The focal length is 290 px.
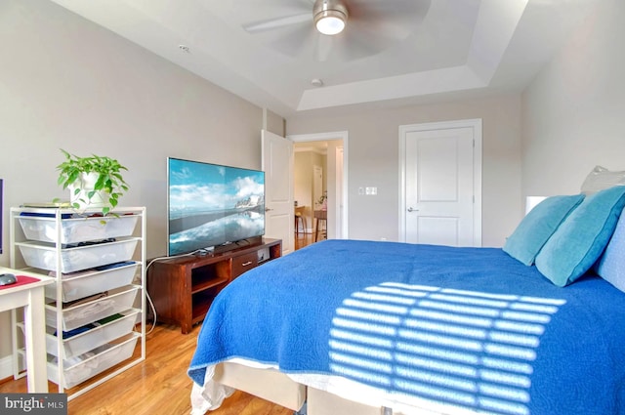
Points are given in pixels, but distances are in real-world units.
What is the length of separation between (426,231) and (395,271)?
2.75 metres

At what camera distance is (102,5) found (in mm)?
1893

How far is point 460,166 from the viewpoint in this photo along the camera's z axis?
12.0 ft

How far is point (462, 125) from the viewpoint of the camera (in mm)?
3635

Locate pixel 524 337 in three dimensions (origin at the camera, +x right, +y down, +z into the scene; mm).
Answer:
(612, 375, 829)

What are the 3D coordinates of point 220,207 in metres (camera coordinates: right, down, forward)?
(-0.88, 0.00, 2.74)

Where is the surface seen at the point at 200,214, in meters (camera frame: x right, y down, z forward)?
(-0.98, 0.06, 2.51)

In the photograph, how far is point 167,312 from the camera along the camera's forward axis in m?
2.28

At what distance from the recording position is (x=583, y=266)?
3.40 ft

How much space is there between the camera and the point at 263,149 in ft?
12.2

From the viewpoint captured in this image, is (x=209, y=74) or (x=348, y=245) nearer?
(x=348, y=245)

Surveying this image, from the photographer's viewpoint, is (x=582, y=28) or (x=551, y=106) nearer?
(x=582, y=28)

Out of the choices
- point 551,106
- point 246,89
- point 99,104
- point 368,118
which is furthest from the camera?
point 368,118

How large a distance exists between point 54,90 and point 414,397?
2.60 m

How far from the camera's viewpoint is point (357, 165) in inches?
163

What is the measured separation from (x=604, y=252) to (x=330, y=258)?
113 centimetres

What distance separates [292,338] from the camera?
1.05m

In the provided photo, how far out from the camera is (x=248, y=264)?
9.26ft

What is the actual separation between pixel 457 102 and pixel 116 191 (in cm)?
385

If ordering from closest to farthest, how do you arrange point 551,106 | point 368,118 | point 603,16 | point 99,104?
point 603,16, point 99,104, point 551,106, point 368,118

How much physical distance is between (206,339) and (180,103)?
7.71 ft

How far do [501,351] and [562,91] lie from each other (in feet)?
7.98
